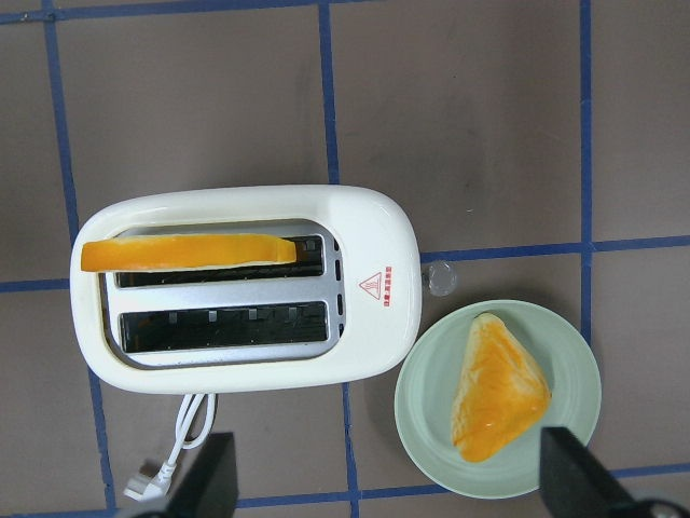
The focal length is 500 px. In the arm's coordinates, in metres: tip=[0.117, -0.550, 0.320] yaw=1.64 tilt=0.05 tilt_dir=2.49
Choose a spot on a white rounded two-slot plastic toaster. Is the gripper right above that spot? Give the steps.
White rounded two-slot plastic toaster: at (329, 317)
Going straight down, the gripper lands at: (359, 332)
Gap right in the image ≈ -0.018 m
Gap up in the image ≈ 0.009 m
Image right, in the arm's axes = (cos(yaw), sin(yaw)) = (cos(1.64), sin(1.64)) = (-0.069, 0.998)
Image up, in the arm's axes = (-sin(yaw), cos(yaw)) = (-0.998, -0.069)
Move = gap right × image right + gap up × image up = -0.018 × (-0.069, 0.998) + 0.009 × (-0.998, -0.069) = (-0.008, -0.019) m
Goal = tip + move = (0.117, -0.550) + (-0.008, -0.019) = (0.109, -0.569) m
Length of the move = √((-0.008)² + (-0.019)²) = 0.021 m
Lined up (within 0.02 m)? 0.021 ≥ 0.02, so no
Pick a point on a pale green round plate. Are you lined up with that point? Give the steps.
Pale green round plate: at (429, 375)
Going straight down, the gripper lands at: (359, 332)
Gap right in the image ≈ 0.077 m
Gap up in the image ≈ -0.081 m
Image right, in the arm's axes = (cos(yaw), sin(yaw)) = (cos(1.64), sin(1.64)) = (-0.069, 0.998)
Image up, in the arm's axes = (-sin(yaw), cos(yaw)) = (-0.998, -0.069)
Move = gap right × image right + gap up × image up = 0.077 × (-0.069, 0.998) + (-0.081) × (-0.998, -0.069) = (0.076, 0.082) m
Goal = tip + move = (0.117, -0.550) + (0.076, 0.082) = (0.193, -0.468) m
Length of the move = √(0.076² + 0.082²) = 0.112 m
Lined up (within 0.02 m)? 0.112 ≥ 0.02, so no
